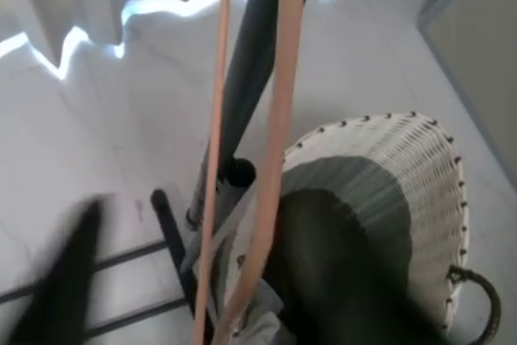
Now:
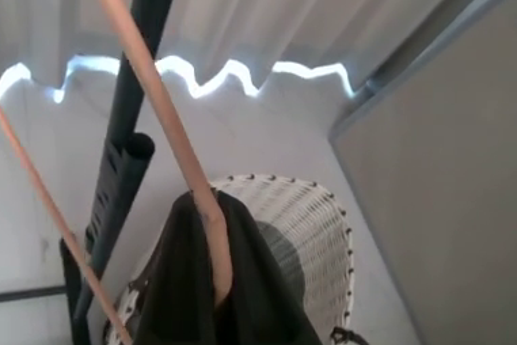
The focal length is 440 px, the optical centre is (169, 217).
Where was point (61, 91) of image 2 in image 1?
[121, 45]
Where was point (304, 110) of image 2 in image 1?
out of view
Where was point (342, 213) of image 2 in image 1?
[448, 140]
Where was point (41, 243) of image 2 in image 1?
[136, 205]
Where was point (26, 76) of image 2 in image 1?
[84, 39]
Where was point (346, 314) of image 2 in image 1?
[462, 252]
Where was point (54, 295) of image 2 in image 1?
[158, 251]
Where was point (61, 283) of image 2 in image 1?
[161, 237]
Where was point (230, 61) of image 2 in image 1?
out of view
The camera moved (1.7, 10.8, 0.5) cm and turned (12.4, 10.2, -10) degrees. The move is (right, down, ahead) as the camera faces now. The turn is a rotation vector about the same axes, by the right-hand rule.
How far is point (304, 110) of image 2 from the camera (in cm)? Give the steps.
In image 1: out of view, so can't triangulate
Estimated depth ≈ 140.6 cm
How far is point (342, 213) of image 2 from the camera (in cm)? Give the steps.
In image 1: (448, 140)
Lens distortion: small
Corrected for the turn = (448, 140) rotated by (-12.4, -10.2, 10) degrees = (348, 277)
Shift in y = 277 - 213 = 64 px
Pixels from centre = 277 - 217 = 60 px
Depth = (focal length × move down - pixels from centre × move ahead) / shift = (440 × 10.8 - 60 × 0.5) / 64 = (4752 - 30) / 64 = 4722 / 64 = 73.8 cm
